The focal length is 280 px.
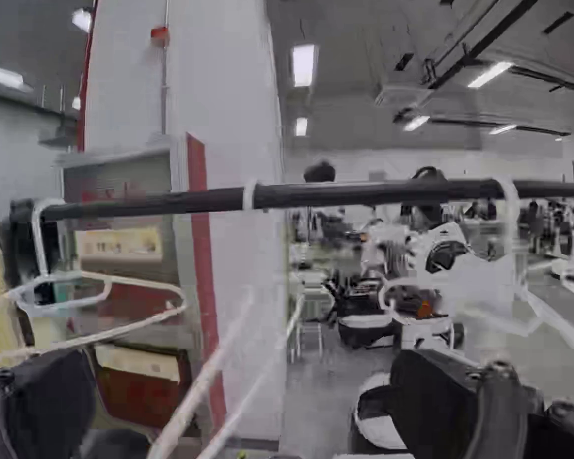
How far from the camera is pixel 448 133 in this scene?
590.4 cm

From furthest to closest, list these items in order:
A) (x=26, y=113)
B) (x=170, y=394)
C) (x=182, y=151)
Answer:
(x=26, y=113), (x=170, y=394), (x=182, y=151)

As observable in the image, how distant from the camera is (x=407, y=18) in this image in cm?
364.0

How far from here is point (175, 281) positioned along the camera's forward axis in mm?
1010

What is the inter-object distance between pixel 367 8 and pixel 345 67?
67.49 inches

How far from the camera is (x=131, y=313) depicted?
103.8cm

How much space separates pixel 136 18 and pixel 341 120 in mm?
5607

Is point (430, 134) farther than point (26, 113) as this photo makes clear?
Yes

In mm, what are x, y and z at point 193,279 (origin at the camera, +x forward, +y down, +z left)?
(1007, 189, 345)

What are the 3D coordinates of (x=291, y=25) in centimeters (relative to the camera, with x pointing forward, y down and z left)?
(410.3, -353.9, -21.4)

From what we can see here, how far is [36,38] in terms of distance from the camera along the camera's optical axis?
9.186 ft

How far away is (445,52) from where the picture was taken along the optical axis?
13.019ft

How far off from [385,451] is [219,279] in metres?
1.220

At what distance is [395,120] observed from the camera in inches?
237.81

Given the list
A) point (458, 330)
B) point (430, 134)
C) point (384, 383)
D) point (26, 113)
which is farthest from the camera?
point (430, 134)

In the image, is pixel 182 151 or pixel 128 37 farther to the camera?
pixel 128 37

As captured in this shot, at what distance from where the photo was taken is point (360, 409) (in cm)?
137.9

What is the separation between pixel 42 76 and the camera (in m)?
3.648

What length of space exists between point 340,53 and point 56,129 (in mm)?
6307

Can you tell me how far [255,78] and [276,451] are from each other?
1976 mm

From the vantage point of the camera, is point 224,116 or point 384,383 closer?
point 224,116

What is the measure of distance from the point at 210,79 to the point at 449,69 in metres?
4.951

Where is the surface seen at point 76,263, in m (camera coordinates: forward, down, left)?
(1.026, 0.164, 0.940)
